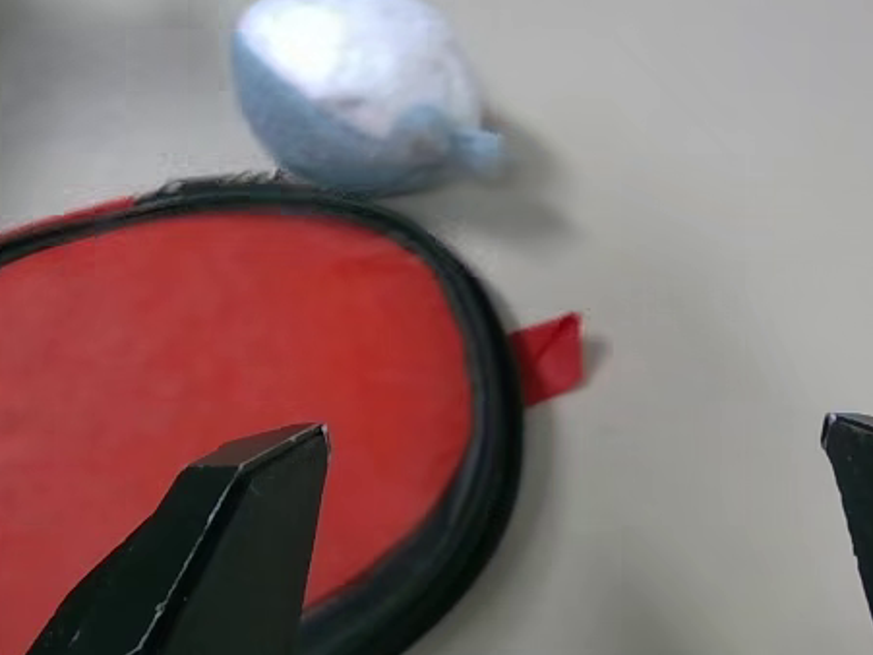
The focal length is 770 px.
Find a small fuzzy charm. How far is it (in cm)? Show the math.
Pixel: (357, 90)
Endpoints: (243, 112), (464, 60)
Size in the image = √((464 - 243)² + (112 - 60)²) = 227 px
Real size ≈ 6.8 cm
Distance = focal length · real size / size in the image = 770 · 6.8 / 227 = 23.1 cm
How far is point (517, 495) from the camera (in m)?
0.192
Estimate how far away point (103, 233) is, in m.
0.223
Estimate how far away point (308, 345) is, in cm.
20.4
